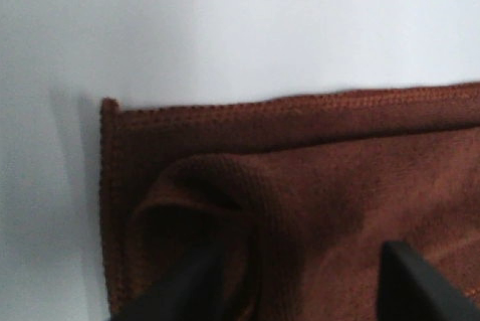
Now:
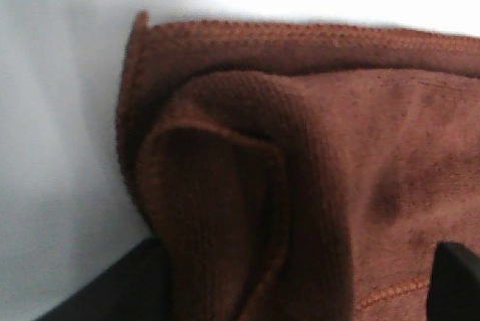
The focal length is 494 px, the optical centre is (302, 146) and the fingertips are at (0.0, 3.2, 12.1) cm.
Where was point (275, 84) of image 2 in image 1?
[241, 166]
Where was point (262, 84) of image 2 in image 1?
[230, 166]
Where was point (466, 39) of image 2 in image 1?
[422, 89]
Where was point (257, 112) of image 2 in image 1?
[226, 189]
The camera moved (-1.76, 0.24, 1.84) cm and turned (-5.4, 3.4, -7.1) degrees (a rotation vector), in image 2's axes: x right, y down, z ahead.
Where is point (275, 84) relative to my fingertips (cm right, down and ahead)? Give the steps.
Match in image 1: (241, 166)
Lens distortion: small
Without the rotation = (241, 166) rotated by (5.4, -3.4, 7.1) degrees = (212, 110)
Parallax in x = 212 - 275 = -63 px
Pixels from centre = 212 - 302 = -90 px
Depth = (focal length * move right - pixels from centre * move ahead) / parallax = (494 * (-1.76) - (-90) * 1.84) / (-63) = (-869.44 - (-165.6)) / (-63) = -703.84 / (-63) = 11.2 cm
Right of the camera = (x - centre x) * depth / focal length = (275 - 302) * 11.2 / 494 = -0.6 cm
Down from the camera = (y - centre y) * depth / focal length = (84 - 146) * 11.2 / 494 = -1.4 cm
From the fingertips = (right, down, depth) - fingertips = (-0.6, -1.4, 11.2) - (0.0, 3.2, 12.1) = (-0.6, -4.6, -0.9) cm
If I closed now, would that point be between the fingertips? no
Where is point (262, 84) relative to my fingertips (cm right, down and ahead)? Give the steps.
Match in image 1: (230, 166)
Lens distortion: small
Without the rotation = (230, 166) rotated by (5.4, -3.4, 7.1) degrees = (201, 108)
Parallax in x = 201 - 262 = -61 px
Pixels from centre = 201 - 302 = -101 px
Depth = (focal length * move right - pixels from centre * move ahead) / parallax = (494 * (-1.76) - (-101) * 1.84) / (-61) = (-869.44 - (-185.84)) / (-61) = -683.6 / (-61) = 11.2 cm
Right of the camera = (x - centre x) * depth / focal length = (262 - 302) * 11.2 / 494 = -0.9 cm
Down from the camera = (y - centre y) * depth / focal length = (84 - 146) * 11.2 / 494 = -1.4 cm
From the fingertips = (right, down, depth) - fingertips = (-0.9, -1.4, 11.2) - (0.0, 3.2, 12.1) = (-0.9, -4.6, -0.9) cm
If I closed now, would that point be between the fingertips? no
